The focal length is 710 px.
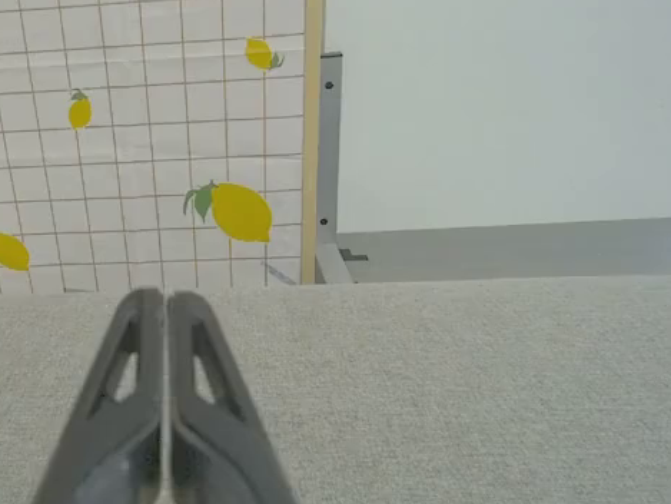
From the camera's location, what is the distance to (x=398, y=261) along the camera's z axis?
1.246 metres

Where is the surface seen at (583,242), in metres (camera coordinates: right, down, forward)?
(0.381, -0.015, 1.270)

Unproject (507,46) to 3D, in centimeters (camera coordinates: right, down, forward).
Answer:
(23.6, -29.3, 110.2)

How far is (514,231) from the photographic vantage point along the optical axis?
126.4cm

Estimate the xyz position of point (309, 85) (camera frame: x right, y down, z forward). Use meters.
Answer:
(-0.032, -0.208, 0.907)

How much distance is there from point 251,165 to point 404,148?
0.978ft

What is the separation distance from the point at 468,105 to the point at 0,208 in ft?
2.300

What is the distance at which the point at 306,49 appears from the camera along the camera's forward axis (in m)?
0.887

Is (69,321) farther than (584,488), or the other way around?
(69,321)

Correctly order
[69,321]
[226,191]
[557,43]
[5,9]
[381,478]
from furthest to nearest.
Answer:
[557,43] > [226,191] > [5,9] > [69,321] > [381,478]

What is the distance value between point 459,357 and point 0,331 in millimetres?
266

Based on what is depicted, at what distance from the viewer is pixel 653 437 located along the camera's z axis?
1.178 feet

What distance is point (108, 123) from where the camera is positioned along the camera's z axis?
0.883m

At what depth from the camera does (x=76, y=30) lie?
0.825 metres

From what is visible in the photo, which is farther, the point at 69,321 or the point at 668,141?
the point at 668,141

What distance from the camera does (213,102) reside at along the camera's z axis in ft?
2.932

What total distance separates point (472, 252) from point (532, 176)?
0.500ft

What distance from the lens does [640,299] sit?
0.489 m

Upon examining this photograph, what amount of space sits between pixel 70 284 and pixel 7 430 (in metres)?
0.696

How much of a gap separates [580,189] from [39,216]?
0.826 metres

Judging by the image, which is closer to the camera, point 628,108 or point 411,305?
point 411,305

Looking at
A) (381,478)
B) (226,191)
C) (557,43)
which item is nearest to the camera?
(381,478)

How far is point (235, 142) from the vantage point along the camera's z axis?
3.028 feet
